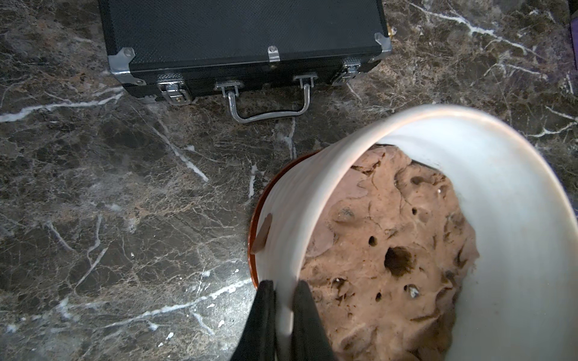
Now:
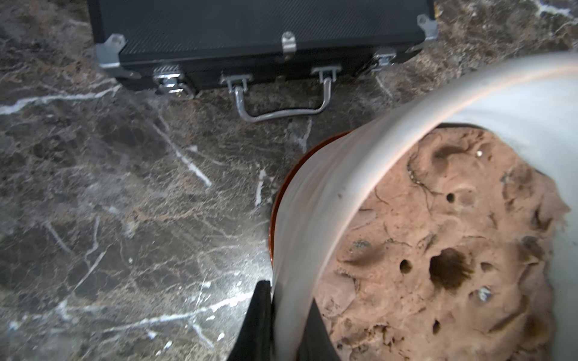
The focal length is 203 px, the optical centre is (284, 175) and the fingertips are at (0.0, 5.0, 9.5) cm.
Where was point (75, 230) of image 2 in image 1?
[77, 228]
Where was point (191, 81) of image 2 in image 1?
[189, 88]
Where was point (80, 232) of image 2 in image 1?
[83, 230]
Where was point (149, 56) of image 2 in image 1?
[155, 65]
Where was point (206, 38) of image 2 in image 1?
[203, 50]
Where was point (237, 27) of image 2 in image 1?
[229, 41]
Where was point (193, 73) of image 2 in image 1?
[191, 81]
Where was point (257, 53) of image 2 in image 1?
[248, 62]
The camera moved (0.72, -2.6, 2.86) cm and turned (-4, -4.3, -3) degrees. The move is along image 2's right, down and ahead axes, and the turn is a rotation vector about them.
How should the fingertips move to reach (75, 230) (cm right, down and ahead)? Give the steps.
Match in image 1: (77, 228)
Lens distortion: small
With the camera's turn undone = (77, 228) rotated by (4, 4.3, 3) degrees = (106, 200)
Disparity in x = 106 − 75 = 31 px
Pixels from centre = 106 − 284 = -178 px
Depth = (focal length × move right − pixels from centre × move ahead) ÷ disparity = (203 × 0.72 − (-178) × 2.86) ÷ 31 = (146.16 − (-509.08)) ÷ 31 = 655.24 ÷ 31 = 21.1 cm
Right of the camera ≈ -21.8 cm
Down from the camera ≈ 5.5 cm
Offset = (right, down, depth) − fingertips = (-21.8, 5.5, 21.1) − (0.0, 5.0, 9.5) = (-21.8, 0.5, 11.6) cm
Would the fingertips close on that exact spot? no
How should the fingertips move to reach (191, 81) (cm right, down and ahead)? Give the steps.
Match in image 1: (189, 88)
Lens distortion: small
With the camera's turn undone = (189, 88) rotated by (4, 4.3, 3) degrees = (209, 69)
Disparity in x = 209 − 191 = 18 px
Pixels from centre = 209 − 284 = -75 px
Depth = (focal length × move right − pixels from centre × move ahead) ÷ disparity = (203 × 0.72 − (-75) × 2.86) ÷ 18 = (146.16 − (-214.5)) ÷ 18 = 360.66 ÷ 18 = 20.0 cm
Right of the camera ≈ -9.2 cm
Down from the camera ≈ -8.6 cm
Offset = (right, down, depth) − fingertips = (-9.2, -8.6, 20.0) − (0.0, 5.0, 9.5) = (-9.2, -13.6, 10.5) cm
Would the fingertips close on that exact spot? no
